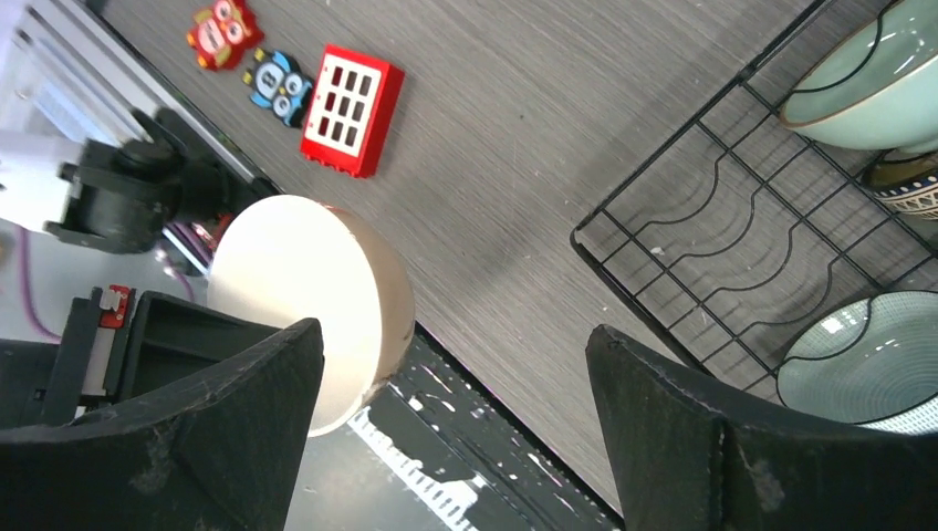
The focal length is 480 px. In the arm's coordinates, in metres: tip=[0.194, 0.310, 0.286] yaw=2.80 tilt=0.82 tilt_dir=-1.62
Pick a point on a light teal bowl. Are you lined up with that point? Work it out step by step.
Light teal bowl: pixel (874, 113)
Spot straight below the gripper: (550, 262)
Offset right in the image ≈ 0.175 m
Offset up in the image ≈ 0.090 m
Image right, in the arm's axes = (cos(yaw), sin(yaw)) = (cos(2.80), sin(2.80)) = (-0.942, 0.335)
Image up, in the arm's axes = (-sin(yaw), cos(yaw)) = (-0.335, -0.942)
Move = offset right × image right + offset up × image up = 0.175 × (-0.942, 0.335) + 0.090 × (-0.335, -0.942) = (-0.195, -0.026) m
Goal = tip + move = (0.194, 0.310) + (-0.195, -0.026) = (-0.001, 0.284) m
Length of the move = √((-0.195)² + (-0.026)²) = 0.197 m
Lined up (within 0.02 m)? 0.197 ≥ 0.02, so no
